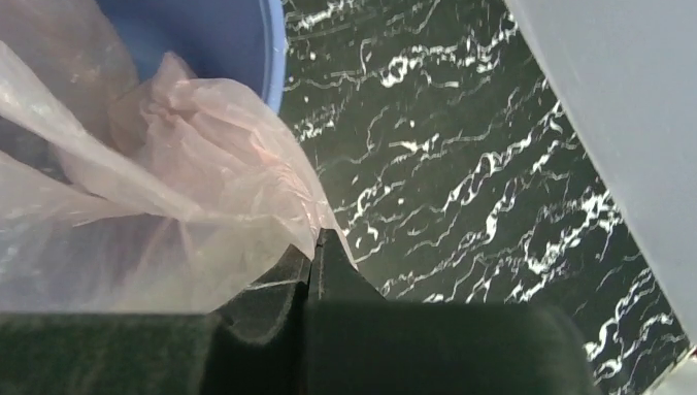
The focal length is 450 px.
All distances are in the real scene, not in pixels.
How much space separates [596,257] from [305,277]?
1.972 feet

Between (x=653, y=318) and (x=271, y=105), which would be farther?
(x=653, y=318)

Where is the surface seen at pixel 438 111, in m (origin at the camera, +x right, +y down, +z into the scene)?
(0.107, -0.102, 0.530)

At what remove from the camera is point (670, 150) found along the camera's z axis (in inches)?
20.01

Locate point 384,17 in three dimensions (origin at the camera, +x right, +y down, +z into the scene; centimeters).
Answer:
(4.1, -20.8, 51.1)

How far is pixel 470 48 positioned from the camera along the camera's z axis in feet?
1.780

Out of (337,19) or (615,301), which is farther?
(615,301)

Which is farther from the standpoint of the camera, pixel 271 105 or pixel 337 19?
pixel 337 19

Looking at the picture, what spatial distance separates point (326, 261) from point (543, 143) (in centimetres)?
53.5

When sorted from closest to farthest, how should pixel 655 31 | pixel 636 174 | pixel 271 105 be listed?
pixel 271 105 → pixel 655 31 → pixel 636 174

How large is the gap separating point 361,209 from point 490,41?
0.875 ft

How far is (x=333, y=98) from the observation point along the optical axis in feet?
1.617

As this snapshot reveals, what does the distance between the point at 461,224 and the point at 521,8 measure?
28.2 centimetres

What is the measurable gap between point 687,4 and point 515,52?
179 mm

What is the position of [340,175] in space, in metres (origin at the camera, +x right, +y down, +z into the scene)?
(-0.009, -0.024, 0.495)

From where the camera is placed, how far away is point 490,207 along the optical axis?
549mm

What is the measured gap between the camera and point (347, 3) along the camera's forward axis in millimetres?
498

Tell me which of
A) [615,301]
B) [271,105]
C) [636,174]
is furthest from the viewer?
[615,301]

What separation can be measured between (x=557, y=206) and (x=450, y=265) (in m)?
0.169

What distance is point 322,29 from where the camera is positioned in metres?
0.490

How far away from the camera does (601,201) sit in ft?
1.960

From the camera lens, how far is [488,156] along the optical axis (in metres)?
0.549

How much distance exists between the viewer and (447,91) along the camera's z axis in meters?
0.534
